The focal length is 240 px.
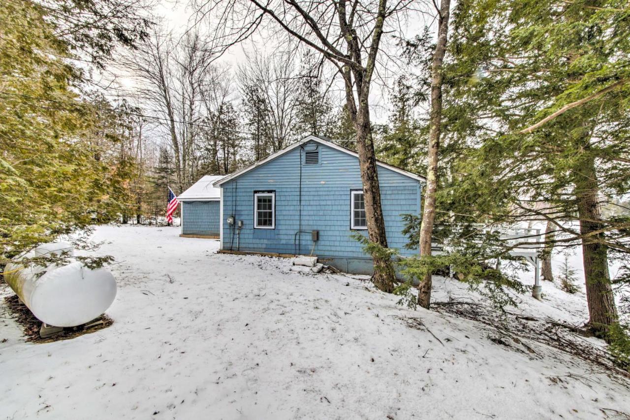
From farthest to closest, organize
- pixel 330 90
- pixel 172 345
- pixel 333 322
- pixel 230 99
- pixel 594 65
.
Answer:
pixel 230 99 → pixel 330 90 → pixel 333 322 → pixel 172 345 → pixel 594 65

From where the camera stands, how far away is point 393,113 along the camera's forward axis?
25.5 feet

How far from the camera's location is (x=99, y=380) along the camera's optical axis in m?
2.35

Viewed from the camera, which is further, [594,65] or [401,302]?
[401,302]

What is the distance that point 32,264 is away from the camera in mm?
3139

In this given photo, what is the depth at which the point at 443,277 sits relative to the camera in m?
9.73

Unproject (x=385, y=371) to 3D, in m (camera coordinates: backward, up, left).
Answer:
(-2.71, -1.80, -0.78)

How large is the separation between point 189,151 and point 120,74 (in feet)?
57.2

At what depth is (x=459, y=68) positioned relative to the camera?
4191 millimetres

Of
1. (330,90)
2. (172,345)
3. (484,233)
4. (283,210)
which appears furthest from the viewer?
(283,210)

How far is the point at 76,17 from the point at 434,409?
22.4 ft

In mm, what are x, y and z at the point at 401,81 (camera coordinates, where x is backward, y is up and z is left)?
(-5898, 3128, -2115)

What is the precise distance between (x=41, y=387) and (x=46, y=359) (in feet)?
1.79

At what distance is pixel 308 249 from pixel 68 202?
648 cm

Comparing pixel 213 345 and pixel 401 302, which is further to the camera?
pixel 401 302

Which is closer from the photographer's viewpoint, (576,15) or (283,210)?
(576,15)

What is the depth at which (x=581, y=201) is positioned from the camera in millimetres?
3979

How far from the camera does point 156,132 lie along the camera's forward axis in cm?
2041

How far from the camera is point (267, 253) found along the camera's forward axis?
923cm

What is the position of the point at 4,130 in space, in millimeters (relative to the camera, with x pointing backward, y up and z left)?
(-2629, 865, 3373)

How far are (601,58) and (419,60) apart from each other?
4139 millimetres

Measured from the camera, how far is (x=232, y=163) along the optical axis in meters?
21.7

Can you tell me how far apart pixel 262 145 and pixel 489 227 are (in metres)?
18.9
